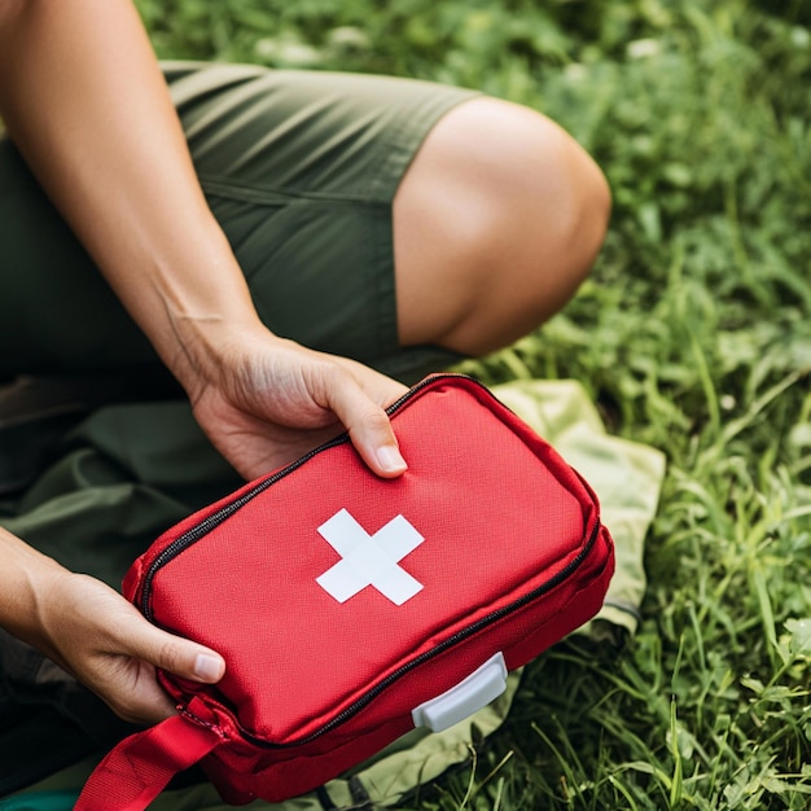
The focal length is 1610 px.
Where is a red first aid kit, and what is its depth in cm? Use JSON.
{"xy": [360, 600], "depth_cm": 69.3}
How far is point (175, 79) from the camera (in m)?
0.896
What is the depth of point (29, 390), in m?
0.918
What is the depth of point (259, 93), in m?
0.877
